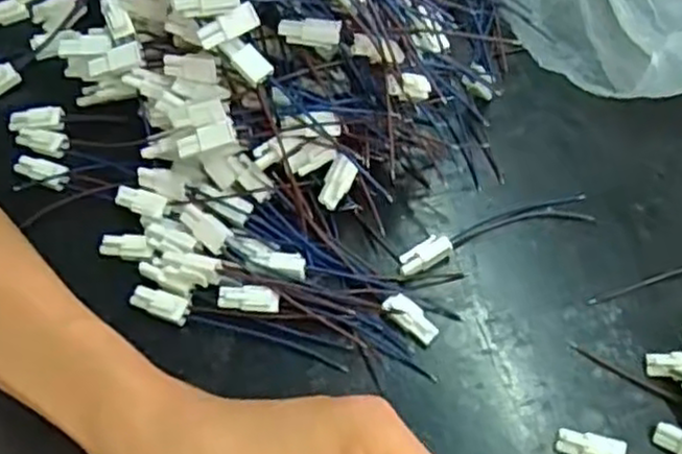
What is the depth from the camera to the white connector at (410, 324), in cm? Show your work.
Edge pixels: (386, 298), (435, 340)
Real span across the line of sight ≈ 2.7 cm
Span in pixels = √((435 - 386)² + (340 - 298)²) = 65 px
Focal length ≈ 750 px
Depth = focal length × real span / span in pixels = 750 × 2.7 / 65 = 31.2 cm
